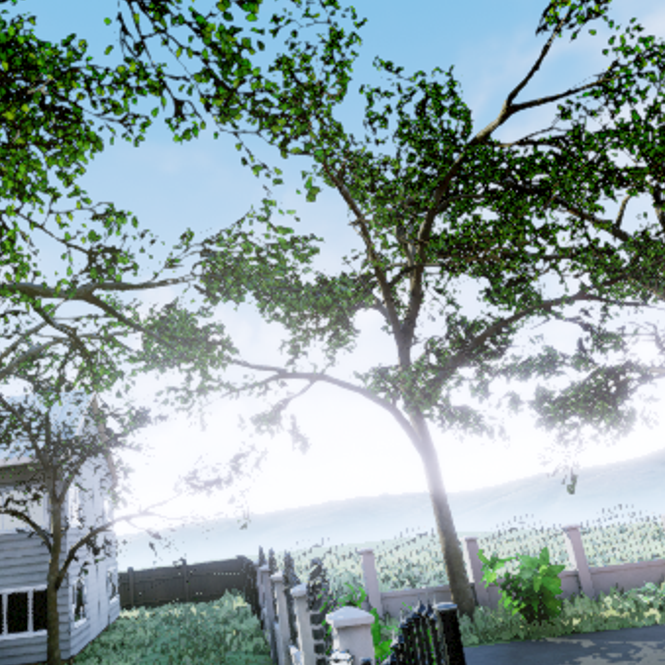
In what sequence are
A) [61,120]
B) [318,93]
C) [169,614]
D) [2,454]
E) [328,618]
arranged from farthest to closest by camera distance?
[169,614] > [2,454] > [318,93] > [61,120] > [328,618]

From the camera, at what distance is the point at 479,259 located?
62.0 feet

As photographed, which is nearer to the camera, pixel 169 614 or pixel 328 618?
pixel 328 618

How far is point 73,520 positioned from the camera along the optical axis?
753 inches

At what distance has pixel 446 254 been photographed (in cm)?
1997

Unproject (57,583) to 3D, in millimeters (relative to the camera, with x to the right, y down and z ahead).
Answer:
(-6576, 5997, 13732)

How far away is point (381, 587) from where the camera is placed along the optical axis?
2445 centimetres

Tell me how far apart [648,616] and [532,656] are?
15.1ft

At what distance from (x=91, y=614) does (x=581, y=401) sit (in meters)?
17.9

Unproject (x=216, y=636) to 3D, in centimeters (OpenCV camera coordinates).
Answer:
(-379, 974, 1915)

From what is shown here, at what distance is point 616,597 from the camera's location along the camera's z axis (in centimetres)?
1981

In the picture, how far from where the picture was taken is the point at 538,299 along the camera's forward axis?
18.6 m

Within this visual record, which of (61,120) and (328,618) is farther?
(61,120)

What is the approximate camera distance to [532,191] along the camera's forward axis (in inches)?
833

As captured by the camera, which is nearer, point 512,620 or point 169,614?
point 512,620

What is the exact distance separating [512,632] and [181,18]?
1676 cm

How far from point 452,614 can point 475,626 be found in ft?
54.3

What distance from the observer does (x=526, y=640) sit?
55.4 feet

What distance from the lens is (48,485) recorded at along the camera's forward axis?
14.7 m

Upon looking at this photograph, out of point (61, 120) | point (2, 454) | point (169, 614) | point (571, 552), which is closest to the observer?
point (61, 120)

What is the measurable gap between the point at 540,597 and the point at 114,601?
1704cm

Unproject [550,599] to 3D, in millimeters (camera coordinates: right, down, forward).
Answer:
(5393, 6922, 16956)

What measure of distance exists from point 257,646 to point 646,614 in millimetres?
10510
